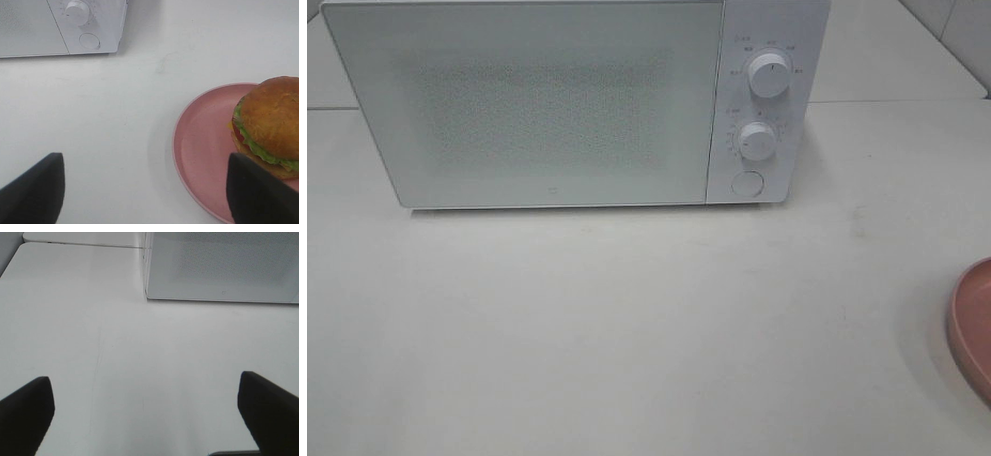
Q1. Tell me if the microwave located at (21, 13) is farther away than point (240, 177).
A1. Yep.

Q2. Determine the distance from the pink plate located at (204, 144) to the microwave located at (21, 13).
A2. 362 millimetres.

Q3. Which is closer to where the photo was taken from, point (216, 222) or the burger located at (282, 124)?
A3. The burger located at (282, 124).

Q4. For this photo, is the worktop located at (106, 116) or point (91, 182) closer to the camera?
A4. Point (91, 182).

Q5. How far is the worktop located at (106, 116) located from point (162, 199)?
A5. 159 millimetres.

Q6. I want to know how far point (249, 74) is from the camera.
A6. 467 millimetres.

Q7. How far back from the lens is the pink plate located at (204, 144)?
A7. 387 millimetres.

Q8. What's the distance from my viewpoint to point (170, 156)?
A8. 387 millimetres.

